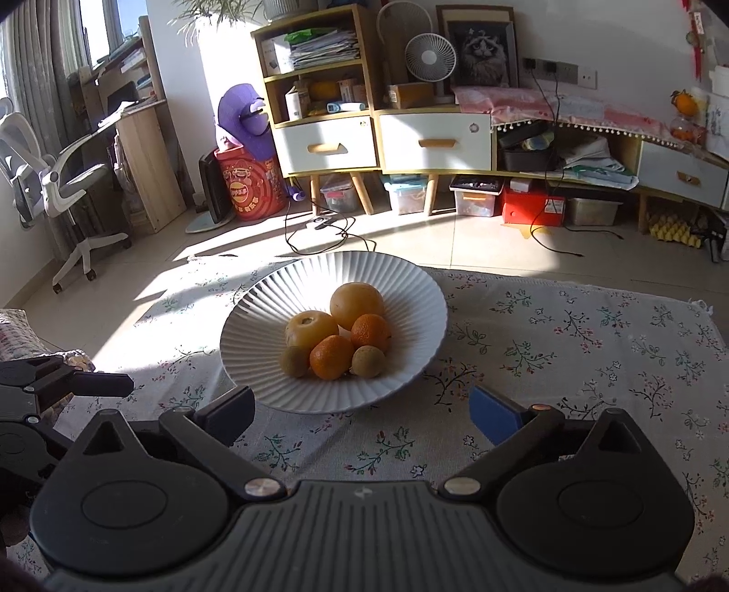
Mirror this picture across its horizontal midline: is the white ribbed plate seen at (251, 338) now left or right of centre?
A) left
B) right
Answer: A) left
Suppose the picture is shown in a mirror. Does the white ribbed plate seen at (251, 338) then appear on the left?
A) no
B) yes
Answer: A) no
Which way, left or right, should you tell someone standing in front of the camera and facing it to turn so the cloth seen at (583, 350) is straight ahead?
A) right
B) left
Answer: B) left
